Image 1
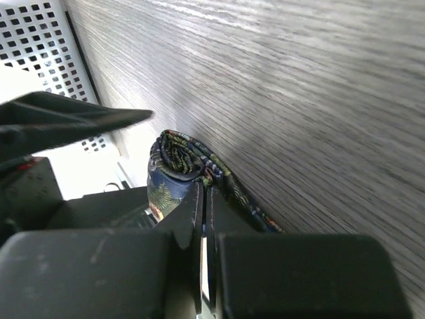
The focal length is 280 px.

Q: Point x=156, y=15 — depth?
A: 5.6 in
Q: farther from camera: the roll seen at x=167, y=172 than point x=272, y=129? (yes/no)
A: yes
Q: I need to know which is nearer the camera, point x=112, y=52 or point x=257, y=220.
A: point x=257, y=220
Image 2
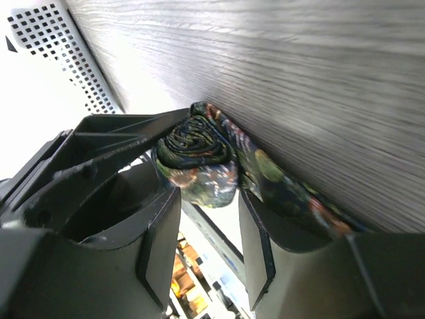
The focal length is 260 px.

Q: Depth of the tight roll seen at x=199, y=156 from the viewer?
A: 6.3 in
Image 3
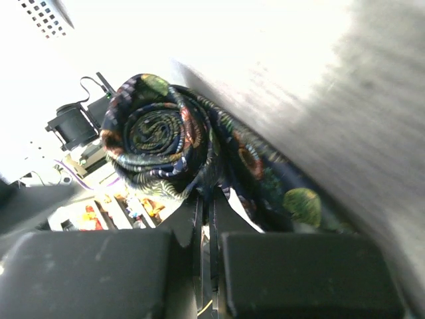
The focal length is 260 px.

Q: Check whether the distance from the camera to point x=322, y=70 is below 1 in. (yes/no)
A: no
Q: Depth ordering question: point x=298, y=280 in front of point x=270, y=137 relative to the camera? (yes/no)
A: yes
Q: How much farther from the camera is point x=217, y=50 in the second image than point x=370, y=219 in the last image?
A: 2.1 in
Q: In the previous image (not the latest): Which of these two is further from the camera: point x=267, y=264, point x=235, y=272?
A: point x=235, y=272
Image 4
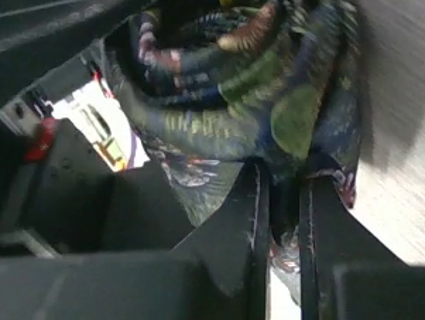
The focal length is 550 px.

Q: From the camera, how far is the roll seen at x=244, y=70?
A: 4.8 in
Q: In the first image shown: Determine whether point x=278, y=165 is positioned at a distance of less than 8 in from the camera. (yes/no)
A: yes
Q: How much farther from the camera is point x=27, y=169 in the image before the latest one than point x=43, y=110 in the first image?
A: 12.9 in
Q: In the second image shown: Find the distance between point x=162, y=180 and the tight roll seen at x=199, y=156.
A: 1.3 in
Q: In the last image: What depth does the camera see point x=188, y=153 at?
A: 5.4 in
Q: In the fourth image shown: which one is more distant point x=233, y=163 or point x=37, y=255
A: point x=37, y=255
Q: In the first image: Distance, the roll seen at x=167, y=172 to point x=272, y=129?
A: 2.7 in
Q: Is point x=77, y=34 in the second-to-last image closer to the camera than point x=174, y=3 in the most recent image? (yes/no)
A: no
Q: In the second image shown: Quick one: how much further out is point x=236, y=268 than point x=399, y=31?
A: 14.1 in
